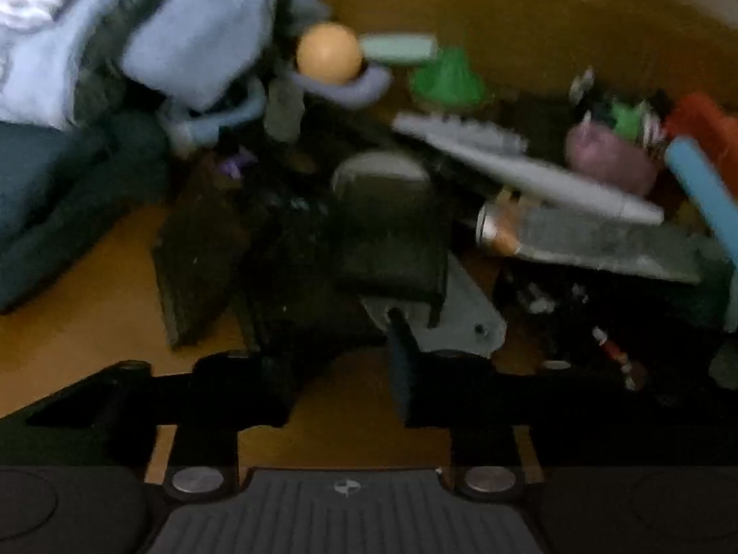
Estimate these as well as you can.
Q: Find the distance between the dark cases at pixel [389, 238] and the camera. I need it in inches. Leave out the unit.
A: 7.9
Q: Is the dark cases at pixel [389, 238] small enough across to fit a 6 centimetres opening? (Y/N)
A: Y
